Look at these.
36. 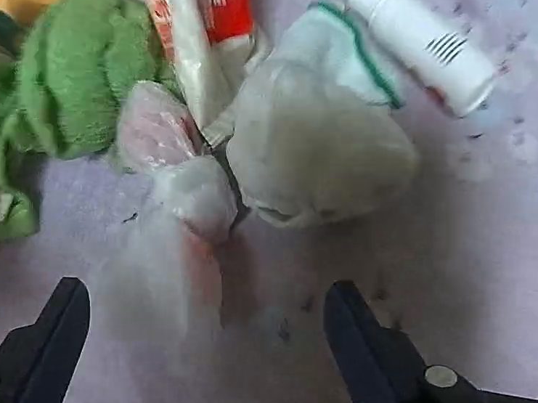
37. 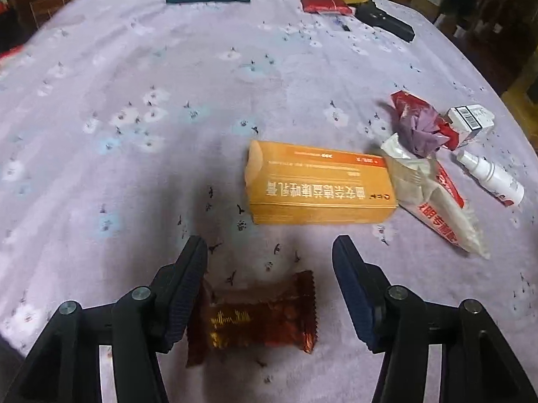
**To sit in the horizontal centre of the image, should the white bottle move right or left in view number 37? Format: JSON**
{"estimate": "left"}

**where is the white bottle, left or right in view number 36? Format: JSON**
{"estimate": "right"}

